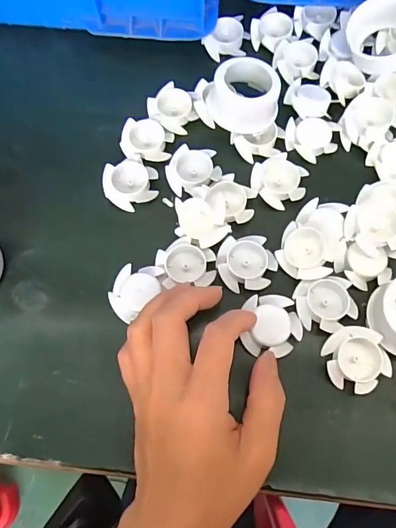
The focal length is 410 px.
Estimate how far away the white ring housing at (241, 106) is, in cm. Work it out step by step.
Endpoints: (245, 56), (244, 134)
True span ≈ 5.8 cm
Apparent span = √((245 - 244)² + (134 - 56)²) = 78 px
Distance from the camera = focal length × true span / apparent span = 410 × 5.8 / 78 = 30.5 cm
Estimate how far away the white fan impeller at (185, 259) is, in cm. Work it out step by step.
Endpoints: (155, 261), (207, 261)
True span ≈ 3.7 cm
Apparent span = 207 - 155 = 52 px
Distance from the camera = focal length × true span / apparent span = 410 × 3.7 / 52 = 29.2 cm
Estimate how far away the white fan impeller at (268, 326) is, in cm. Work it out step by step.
Endpoints: (277, 294), (277, 358)
True span ≈ 4.2 cm
Apparent span = 358 - 294 = 64 px
Distance from the camera = focal length × true span / apparent span = 410 × 4.2 / 64 = 26.9 cm
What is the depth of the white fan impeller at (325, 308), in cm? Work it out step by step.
Endpoints: (295, 305), (356, 305)
True span ≈ 4.1 cm
Apparent span = 356 - 295 = 61 px
Distance from the camera = focal length × true span / apparent span = 410 × 4.1 / 61 = 27.6 cm
